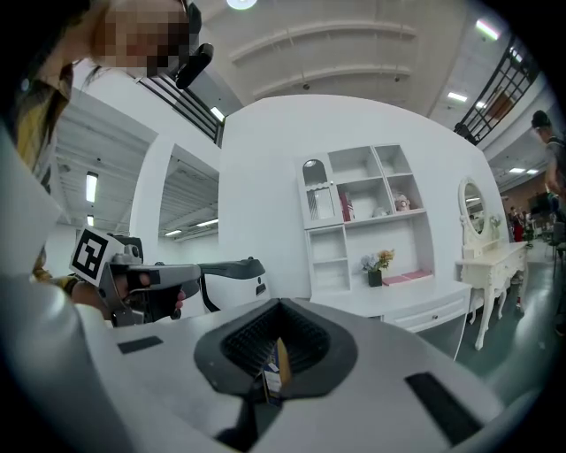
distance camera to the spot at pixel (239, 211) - 1.53 m
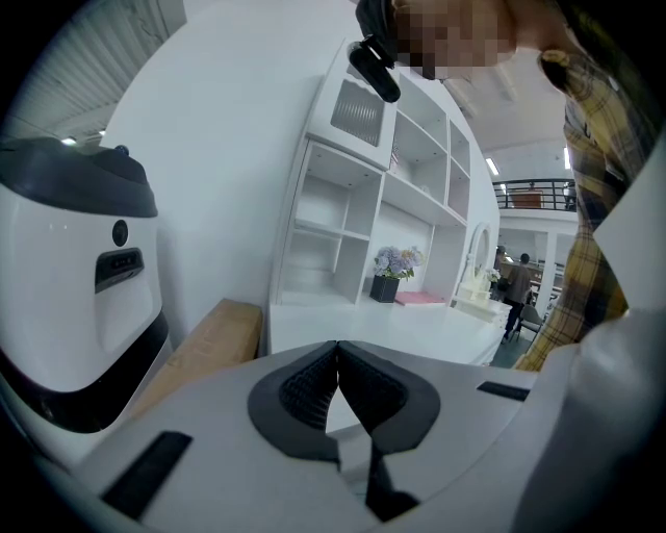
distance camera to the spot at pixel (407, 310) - 0.62 m
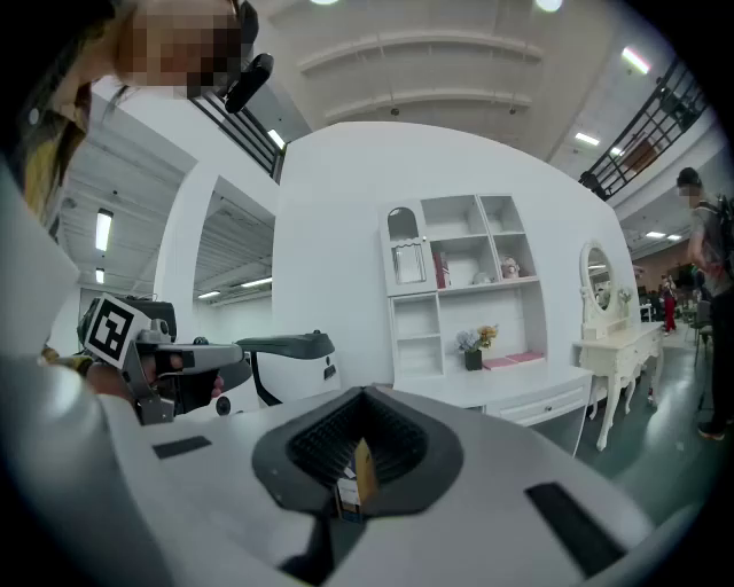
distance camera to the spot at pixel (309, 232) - 1.52 m
